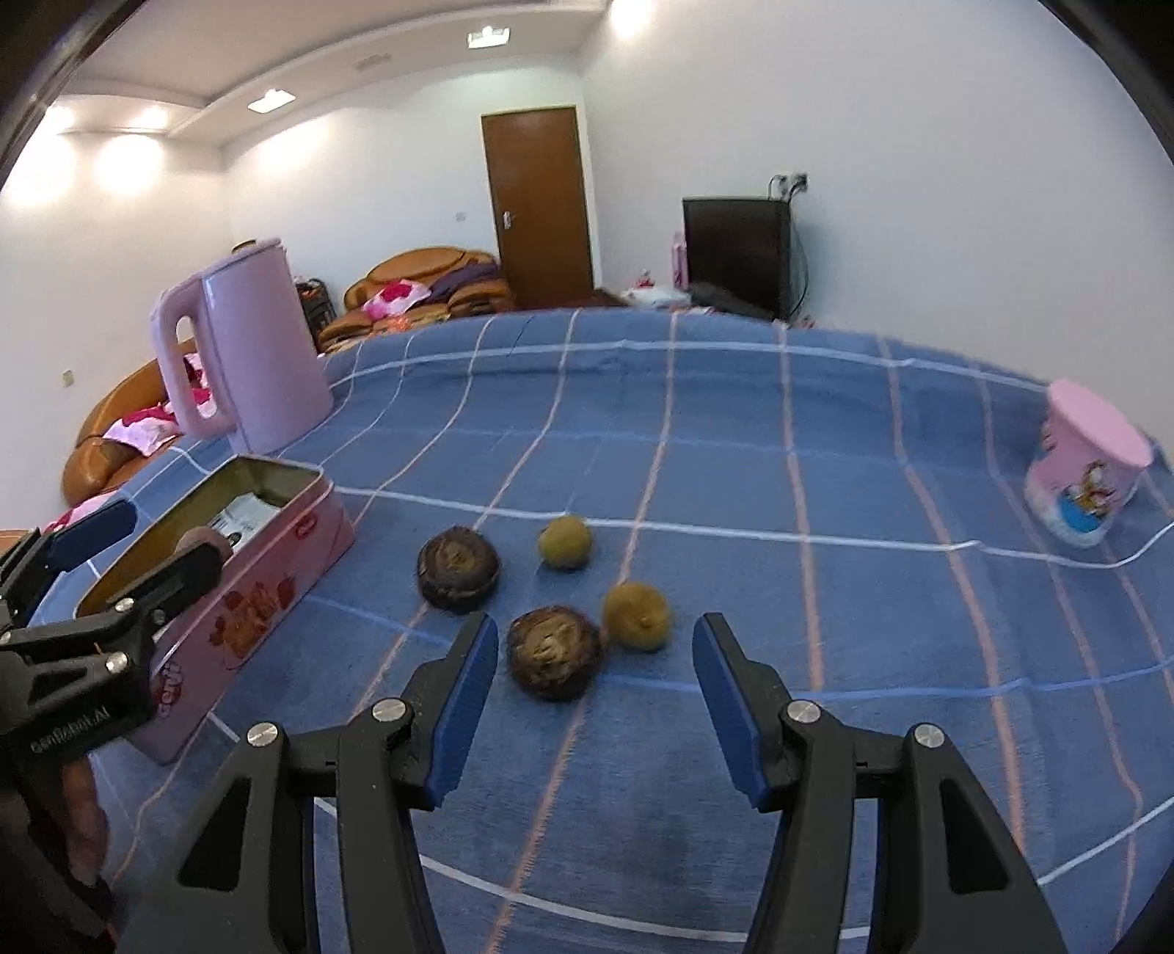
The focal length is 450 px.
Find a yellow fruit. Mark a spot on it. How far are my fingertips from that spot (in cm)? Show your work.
Where the fingertips would meet: pixel (595, 629), depth ≈ 12.9 cm
Yellow fruit: pixel (637, 615), depth ≈ 16.7 cm
Forward = object depth - fingertip depth = 16.7 - 12.9 = 3.8 cm
Right of the fingertips ≈ 1.6 cm
Down from the fingertips ≈ 0.5 cm
Distance = √(forward² + right² + down²) = √(3.8² + 1.6² + 0.5²) = 4.2 cm
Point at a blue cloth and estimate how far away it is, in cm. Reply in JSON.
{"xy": [734, 456], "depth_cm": 28.3}
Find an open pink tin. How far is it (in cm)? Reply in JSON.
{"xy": [257, 588], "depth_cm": 18.5}
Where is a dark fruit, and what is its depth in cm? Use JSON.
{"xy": [556, 652], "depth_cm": 15.5}
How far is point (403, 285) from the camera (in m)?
2.98
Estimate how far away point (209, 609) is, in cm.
15.6
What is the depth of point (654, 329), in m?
0.35
